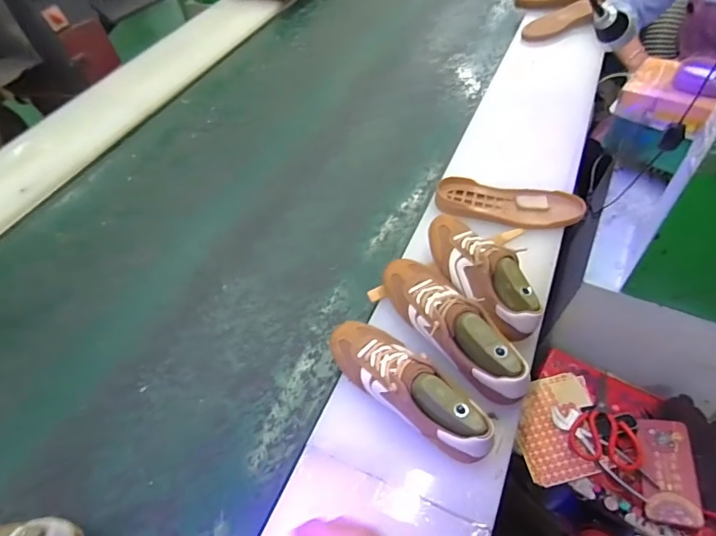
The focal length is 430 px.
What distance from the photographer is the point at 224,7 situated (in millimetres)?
1585

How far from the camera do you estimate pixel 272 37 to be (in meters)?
1.520

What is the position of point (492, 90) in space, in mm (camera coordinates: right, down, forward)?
(326, -429, 1053)

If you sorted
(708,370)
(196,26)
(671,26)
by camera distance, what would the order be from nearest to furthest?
(708,370)
(671,26)
(196,26)

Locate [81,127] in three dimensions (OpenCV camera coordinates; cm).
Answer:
(-78.2, -39.7, 123.1)

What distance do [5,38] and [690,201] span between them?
1.997 m

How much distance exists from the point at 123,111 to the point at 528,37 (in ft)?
3.974

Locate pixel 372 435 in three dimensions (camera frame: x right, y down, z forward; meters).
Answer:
(0.019, 0.222, 0.578)

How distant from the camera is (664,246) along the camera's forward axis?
2.263 ft

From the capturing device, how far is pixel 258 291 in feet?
2.695

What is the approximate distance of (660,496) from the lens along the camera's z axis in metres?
0.722

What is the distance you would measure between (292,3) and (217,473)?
1.674 m

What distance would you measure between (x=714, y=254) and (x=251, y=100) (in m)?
1.145

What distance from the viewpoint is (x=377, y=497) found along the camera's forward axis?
0.539 m

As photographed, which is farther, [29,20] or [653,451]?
[29,20]

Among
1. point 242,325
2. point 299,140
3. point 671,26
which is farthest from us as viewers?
point 671,26

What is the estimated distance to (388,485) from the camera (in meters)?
0.546

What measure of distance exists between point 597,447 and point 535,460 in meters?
0.110

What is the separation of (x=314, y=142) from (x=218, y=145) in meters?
0.250

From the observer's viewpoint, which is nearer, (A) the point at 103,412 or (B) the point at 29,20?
(A) the point at 103,412

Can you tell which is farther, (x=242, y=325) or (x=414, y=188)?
(x=414, y=188)

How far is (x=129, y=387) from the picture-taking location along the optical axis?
2.334 ft

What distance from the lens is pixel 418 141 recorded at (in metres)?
1.095
